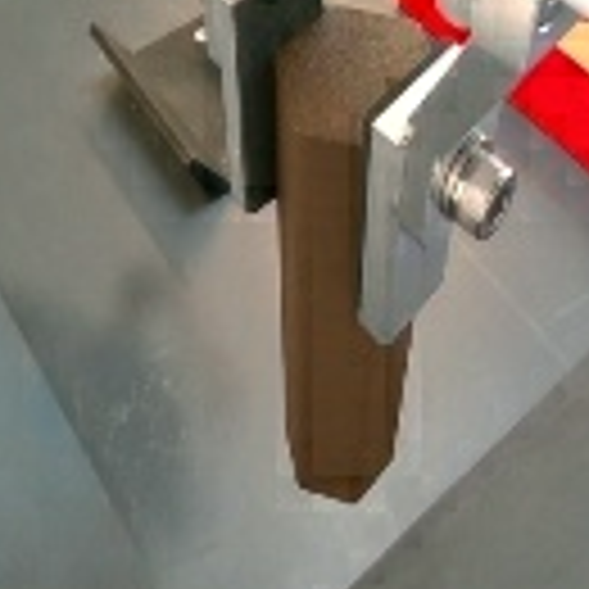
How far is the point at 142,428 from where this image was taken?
15.08 inches

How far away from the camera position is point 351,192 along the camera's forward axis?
0.431 ft

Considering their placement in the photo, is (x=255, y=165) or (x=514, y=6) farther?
(x=255, y=165)

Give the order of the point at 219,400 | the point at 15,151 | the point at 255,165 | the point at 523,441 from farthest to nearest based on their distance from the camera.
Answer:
the point at 15,151 > the point at 219,400 > the point at 523,441 > the point at 255,165

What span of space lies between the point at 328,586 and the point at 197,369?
0.120m

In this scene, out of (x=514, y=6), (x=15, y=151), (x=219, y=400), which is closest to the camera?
(x=514, y=6)

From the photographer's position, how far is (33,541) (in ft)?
0.985

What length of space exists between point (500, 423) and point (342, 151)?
29.7 centimetres

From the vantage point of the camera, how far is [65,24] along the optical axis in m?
0.543

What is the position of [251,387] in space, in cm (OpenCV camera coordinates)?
(-2.4, 4.0, 39.8)

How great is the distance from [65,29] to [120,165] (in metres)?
0.119

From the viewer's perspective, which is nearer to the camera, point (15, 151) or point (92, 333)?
point (92, 333)

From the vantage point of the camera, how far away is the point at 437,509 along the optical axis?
355 mm

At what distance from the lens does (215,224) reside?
0.455 m

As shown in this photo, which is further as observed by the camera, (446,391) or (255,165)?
(446,391)

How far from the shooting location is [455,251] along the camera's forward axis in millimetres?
454

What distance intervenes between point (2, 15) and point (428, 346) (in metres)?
0.371

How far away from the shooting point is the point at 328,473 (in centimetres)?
18.8

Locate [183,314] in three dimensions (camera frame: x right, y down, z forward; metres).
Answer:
(-0.066, 0.010, 0.421)

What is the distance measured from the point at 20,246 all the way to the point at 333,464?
315mm

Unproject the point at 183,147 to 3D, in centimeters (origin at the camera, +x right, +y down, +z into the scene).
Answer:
(-6.7, -6.6, 43.3)

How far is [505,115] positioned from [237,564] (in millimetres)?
318

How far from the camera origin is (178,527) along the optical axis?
1.171 ft
